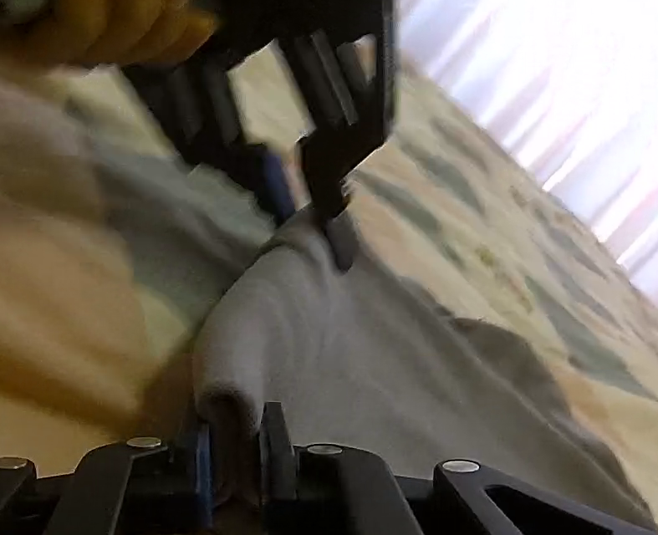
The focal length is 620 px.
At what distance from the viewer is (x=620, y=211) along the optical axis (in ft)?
6.353

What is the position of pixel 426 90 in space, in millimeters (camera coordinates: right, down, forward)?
(193, -338, 1163)

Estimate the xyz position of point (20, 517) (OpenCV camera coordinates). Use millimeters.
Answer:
(-41, 34, 73)

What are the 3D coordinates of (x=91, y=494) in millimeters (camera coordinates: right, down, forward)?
(-31, 30, 75)

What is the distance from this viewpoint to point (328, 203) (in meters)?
0.262

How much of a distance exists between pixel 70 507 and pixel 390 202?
0.430 metres

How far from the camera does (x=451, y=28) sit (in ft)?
6.469

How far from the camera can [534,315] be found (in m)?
0.531

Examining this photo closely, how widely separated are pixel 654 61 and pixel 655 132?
0.235m

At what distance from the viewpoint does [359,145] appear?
0.243 meters

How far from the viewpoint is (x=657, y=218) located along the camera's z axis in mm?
1902

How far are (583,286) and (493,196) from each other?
175 mm

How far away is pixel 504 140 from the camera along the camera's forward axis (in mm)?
2002

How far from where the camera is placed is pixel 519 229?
784mm

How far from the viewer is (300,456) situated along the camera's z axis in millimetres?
100

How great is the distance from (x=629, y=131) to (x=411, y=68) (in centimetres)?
103.3
